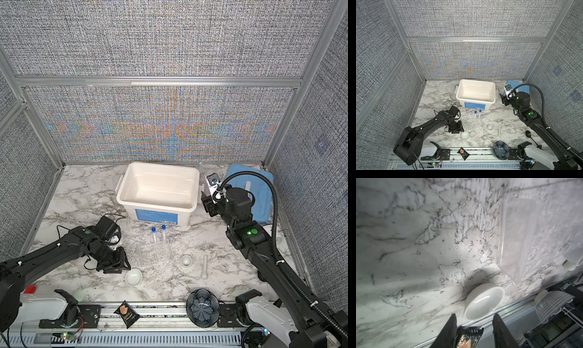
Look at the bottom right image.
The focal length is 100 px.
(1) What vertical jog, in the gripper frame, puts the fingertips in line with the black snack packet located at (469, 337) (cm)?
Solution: 11 centimeters down
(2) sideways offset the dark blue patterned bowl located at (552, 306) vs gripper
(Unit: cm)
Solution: 20 centimeters to the right
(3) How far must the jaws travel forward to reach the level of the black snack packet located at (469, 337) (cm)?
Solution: 5 centimeters
